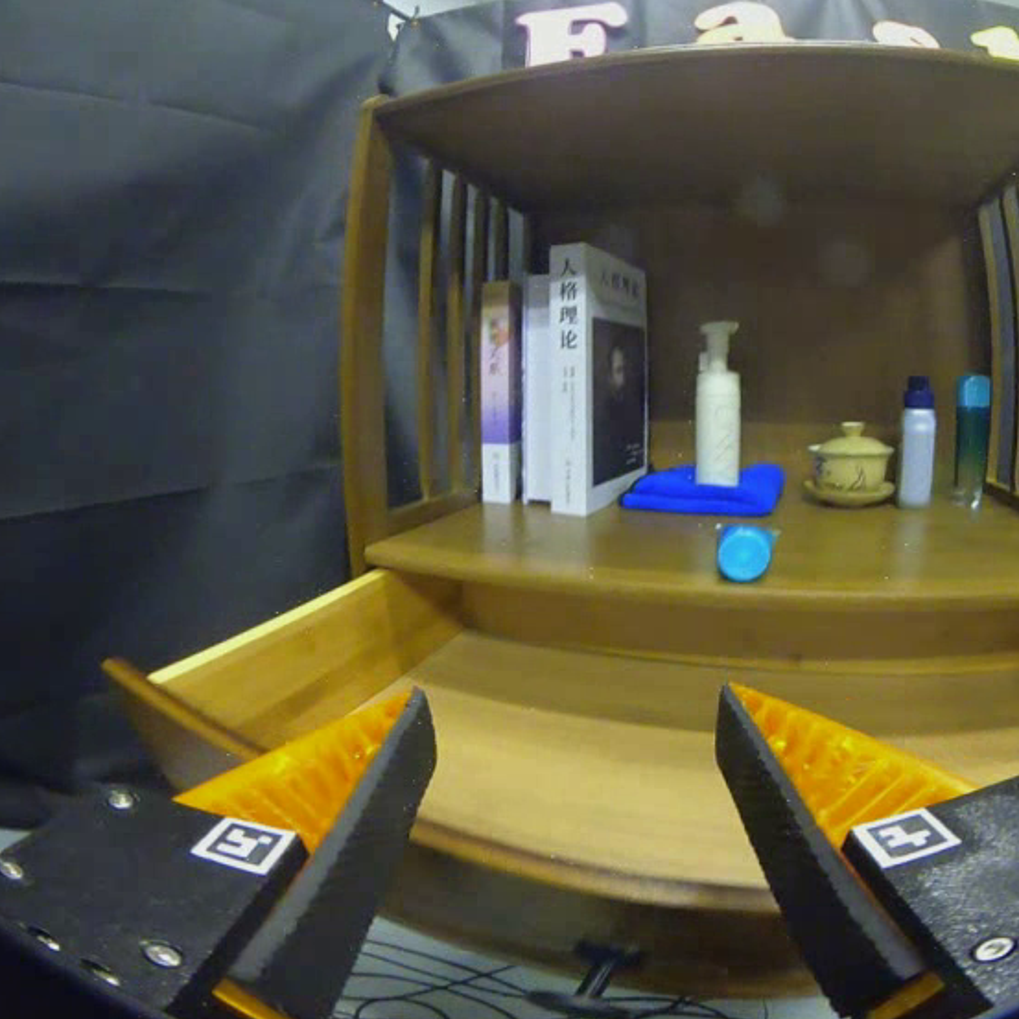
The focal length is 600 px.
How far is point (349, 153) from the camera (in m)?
1.10
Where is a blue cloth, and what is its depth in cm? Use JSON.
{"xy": [669, 491], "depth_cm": 54.2}
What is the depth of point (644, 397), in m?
0.65
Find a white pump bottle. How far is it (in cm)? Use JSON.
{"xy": [719, 386], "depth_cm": 56.1}
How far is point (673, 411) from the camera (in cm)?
67.9
